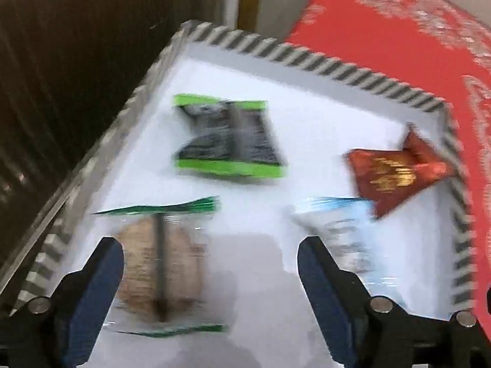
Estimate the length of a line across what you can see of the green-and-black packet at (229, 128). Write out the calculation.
Physical size ≈ 4.7 cm
Edge pixels: (227, 177), (231, 100)
Size in the image = √((231 − 227)² + (177 − 100)²) = 77 px
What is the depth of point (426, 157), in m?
0.17
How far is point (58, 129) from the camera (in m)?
0.35
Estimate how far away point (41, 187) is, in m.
0.36
